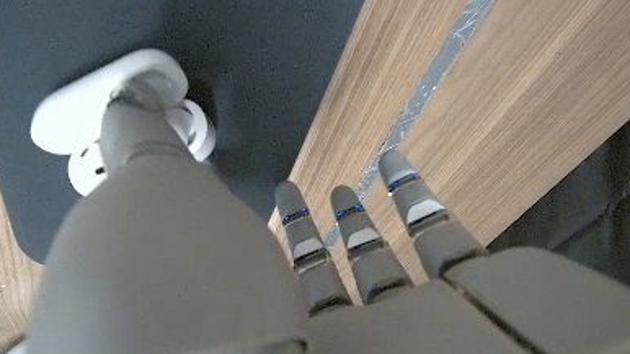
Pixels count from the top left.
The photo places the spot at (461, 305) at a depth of 2.8 inches.
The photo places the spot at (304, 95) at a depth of 6.9 inches.
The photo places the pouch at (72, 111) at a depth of 5.1 inches.
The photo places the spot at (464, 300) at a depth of 2.8 inches.
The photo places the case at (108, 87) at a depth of 5.0 inches.
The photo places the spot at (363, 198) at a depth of 14.7 inches.
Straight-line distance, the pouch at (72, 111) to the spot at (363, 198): 11.2 inches.
